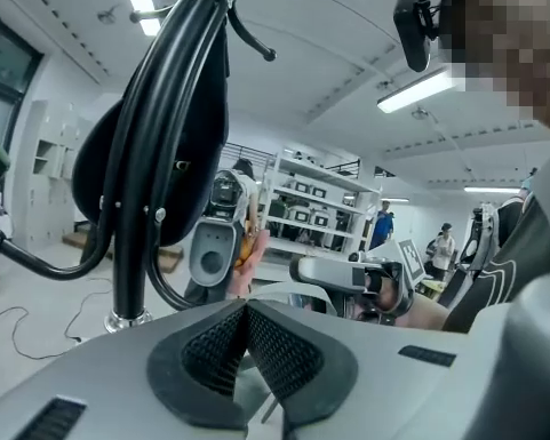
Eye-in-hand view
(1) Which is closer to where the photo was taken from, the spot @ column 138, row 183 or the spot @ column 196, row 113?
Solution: the spot @ column 138, row 183
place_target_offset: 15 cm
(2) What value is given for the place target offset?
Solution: The place target offset is 15 cm.
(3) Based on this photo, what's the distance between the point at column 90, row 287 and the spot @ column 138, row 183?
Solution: 83.1in
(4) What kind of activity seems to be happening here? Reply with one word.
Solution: Teleoperation
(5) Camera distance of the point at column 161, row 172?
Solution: 4.8in
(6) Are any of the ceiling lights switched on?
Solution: Yes, they are on.
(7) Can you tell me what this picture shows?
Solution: A wide-angle view from a gripper in a bright white workshop, with robotic equipment nearby, shelves along the back and several people around.
